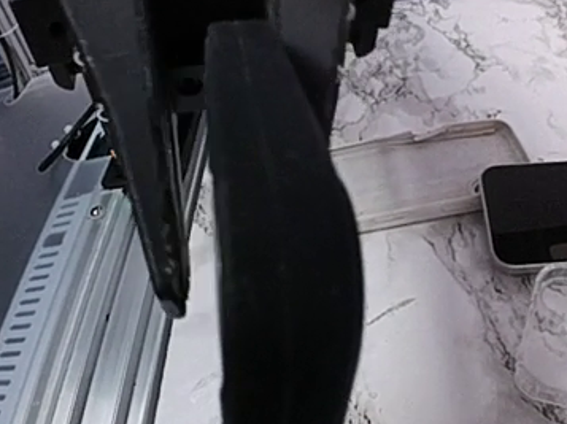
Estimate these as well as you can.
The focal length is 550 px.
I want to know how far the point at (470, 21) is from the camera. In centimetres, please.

50.0cm

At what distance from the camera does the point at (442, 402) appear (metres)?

0.231m

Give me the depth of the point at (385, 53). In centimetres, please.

48.5cm

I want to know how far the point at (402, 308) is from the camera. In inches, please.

10.8in

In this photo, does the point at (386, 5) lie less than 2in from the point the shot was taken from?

no

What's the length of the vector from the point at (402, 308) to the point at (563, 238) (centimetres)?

9.5cm

